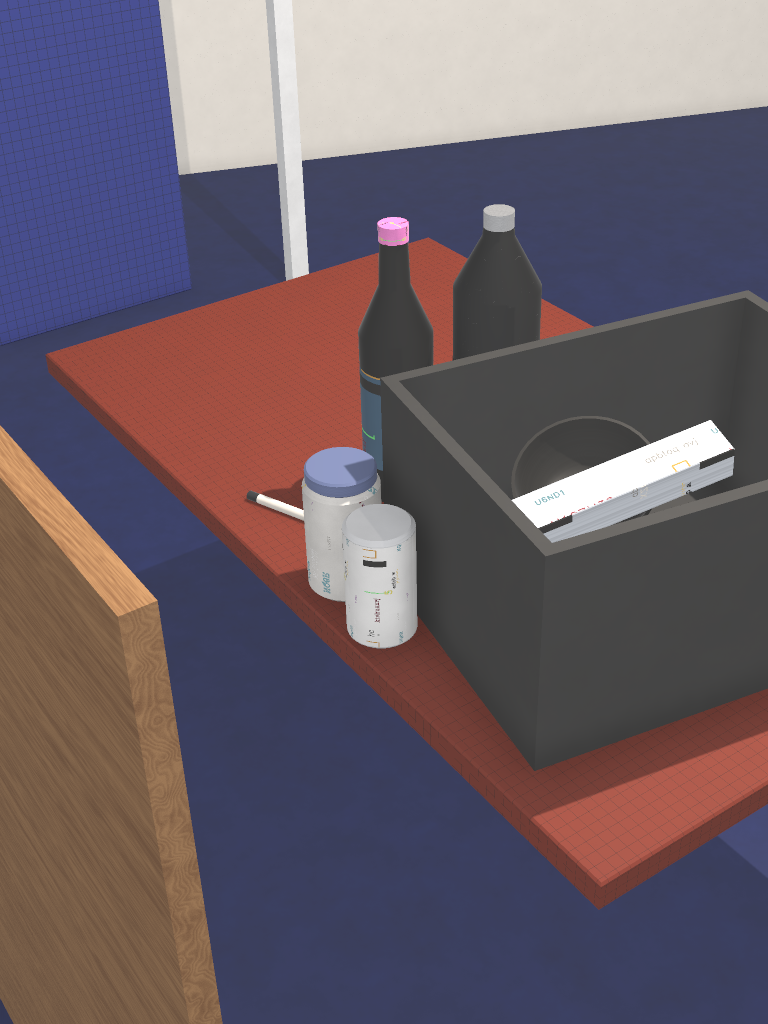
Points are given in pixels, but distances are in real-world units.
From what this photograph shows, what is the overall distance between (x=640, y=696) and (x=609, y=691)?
0.118 ft

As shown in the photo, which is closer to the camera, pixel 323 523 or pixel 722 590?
pixel 722 590

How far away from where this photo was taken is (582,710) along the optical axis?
3.610 feet

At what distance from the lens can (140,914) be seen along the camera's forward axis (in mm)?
797

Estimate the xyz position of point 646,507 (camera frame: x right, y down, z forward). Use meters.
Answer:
(0.228, -0.004, 1.174)

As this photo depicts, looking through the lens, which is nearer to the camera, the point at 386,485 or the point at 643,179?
the point at 386,485

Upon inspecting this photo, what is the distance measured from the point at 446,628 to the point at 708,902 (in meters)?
0.76

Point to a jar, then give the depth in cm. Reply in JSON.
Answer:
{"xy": [328, 507], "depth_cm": 123.9}

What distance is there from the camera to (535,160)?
3.99 m

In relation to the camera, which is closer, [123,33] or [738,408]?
[738,408]

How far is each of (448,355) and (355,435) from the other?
221 mm

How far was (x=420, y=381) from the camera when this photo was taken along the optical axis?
4.012ft

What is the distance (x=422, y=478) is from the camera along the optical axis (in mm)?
1183

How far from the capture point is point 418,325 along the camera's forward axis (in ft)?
4.40

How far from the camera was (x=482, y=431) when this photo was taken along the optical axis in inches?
50.52

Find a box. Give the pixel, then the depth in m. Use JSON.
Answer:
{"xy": [630, 483], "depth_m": 1.155}

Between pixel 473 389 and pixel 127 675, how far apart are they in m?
0.68

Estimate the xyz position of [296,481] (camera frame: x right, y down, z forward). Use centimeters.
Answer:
(-9.6, -3.3, 148.3)

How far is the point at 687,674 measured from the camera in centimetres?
113.3
